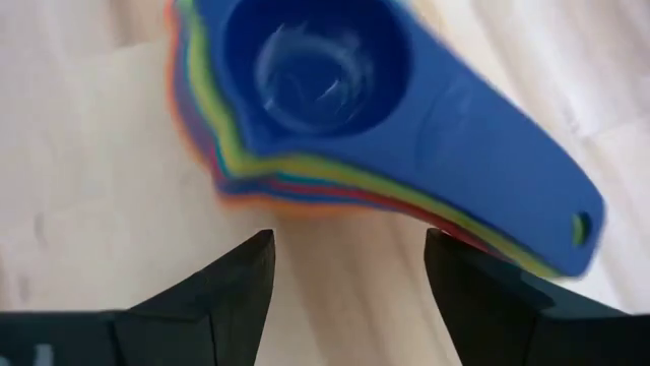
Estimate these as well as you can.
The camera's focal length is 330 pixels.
1. the depth at the point at 449,268? (in mm)
88 millimeters
2. From where this photo was taken, how far away is the point at 187,66? (in mm)
80 millimeters
3. What's the distance to the point at 329,249 from the camera position? (in mm)
144 millimeters
4. Camera distance of the point at 108,135? (in mm)
142 millimeters
